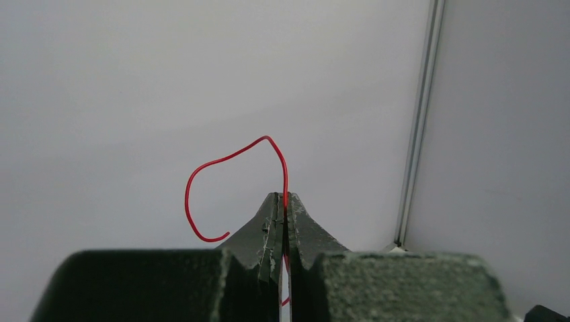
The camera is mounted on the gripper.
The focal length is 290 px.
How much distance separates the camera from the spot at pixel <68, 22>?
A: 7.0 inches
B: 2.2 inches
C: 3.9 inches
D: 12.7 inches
D: 12.7 inches
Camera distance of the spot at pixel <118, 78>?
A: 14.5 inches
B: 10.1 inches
A: 14.5 inches
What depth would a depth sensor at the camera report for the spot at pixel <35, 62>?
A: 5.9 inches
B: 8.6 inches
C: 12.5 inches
C: 12.5 inches
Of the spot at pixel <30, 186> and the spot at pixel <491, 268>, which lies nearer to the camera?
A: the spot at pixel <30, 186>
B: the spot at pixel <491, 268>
A: the spot at pixel <30, 186>
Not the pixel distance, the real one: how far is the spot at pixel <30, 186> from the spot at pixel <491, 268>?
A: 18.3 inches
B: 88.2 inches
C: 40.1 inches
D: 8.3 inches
C: 40.1 inches
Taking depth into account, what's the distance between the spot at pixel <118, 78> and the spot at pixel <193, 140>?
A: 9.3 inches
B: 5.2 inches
B: 5.2 inches
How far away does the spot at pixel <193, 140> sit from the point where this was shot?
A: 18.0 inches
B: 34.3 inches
A: 18.0 inches
